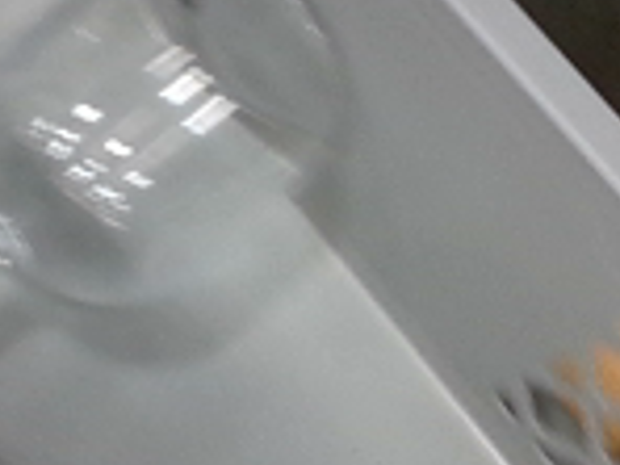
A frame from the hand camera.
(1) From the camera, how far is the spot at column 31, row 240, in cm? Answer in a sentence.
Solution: Seen from the camera, the spot at column 31, row 240 lies at a depth of 33.7 cm.
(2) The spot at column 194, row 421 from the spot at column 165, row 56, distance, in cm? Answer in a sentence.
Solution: A straight line from the spot at column 194, row 421 to the spot at column 165, row 56 would be 10.8 cm long.
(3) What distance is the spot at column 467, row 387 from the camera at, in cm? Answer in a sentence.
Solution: The spot at column 467, row 387 is at a depth of 40.5 cm.
